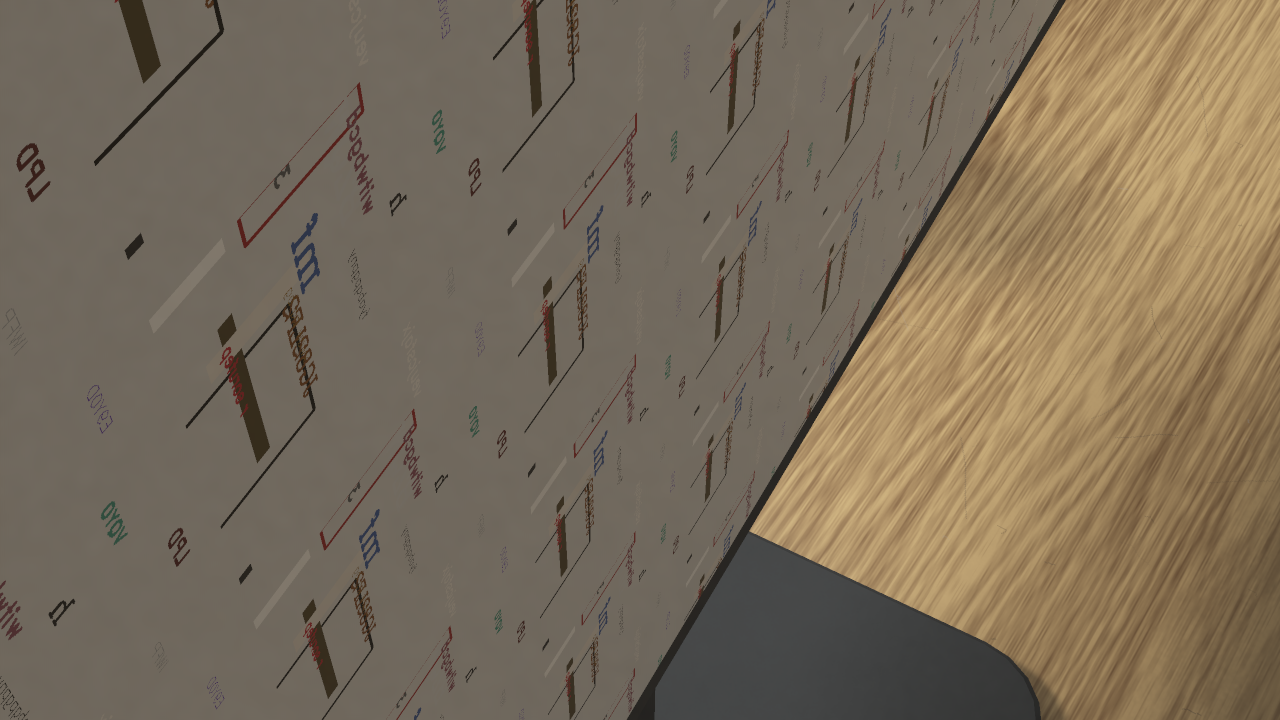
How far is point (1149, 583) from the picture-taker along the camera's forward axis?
562 mm

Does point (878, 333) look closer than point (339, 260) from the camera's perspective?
No

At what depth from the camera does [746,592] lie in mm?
548

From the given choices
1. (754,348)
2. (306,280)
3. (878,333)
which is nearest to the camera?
(306,280)

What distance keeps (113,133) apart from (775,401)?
27.7cm

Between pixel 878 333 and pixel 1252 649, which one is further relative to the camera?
pixel 878 333

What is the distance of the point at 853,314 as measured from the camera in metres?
0.46

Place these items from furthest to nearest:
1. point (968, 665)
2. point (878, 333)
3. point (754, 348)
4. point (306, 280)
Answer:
point (878, 333) > point (968, 665) > point (754, 348) > point (306, 280)

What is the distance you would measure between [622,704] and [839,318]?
107 millimetres

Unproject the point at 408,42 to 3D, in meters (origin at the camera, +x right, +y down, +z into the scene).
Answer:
(-0.023, -0.032, 0.190)

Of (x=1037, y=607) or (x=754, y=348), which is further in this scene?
(x=1037, y=607)

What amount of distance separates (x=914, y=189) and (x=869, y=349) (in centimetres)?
15.5

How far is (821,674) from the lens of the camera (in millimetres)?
533

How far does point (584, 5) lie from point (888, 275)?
0.26m

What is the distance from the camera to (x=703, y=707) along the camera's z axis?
0.53 metres

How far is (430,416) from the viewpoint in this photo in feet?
0.77

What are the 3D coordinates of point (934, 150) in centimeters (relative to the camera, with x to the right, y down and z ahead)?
(7.3, -5.2, 46.5)

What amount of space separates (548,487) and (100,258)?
142mm

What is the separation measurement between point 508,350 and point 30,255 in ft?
0.36

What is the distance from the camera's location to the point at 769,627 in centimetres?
54.2

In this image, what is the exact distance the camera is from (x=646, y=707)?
47.3 centimetres

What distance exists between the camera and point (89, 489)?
16.9 centimetres

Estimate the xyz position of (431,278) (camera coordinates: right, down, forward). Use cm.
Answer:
(-2.4, -1.0, 21.9)
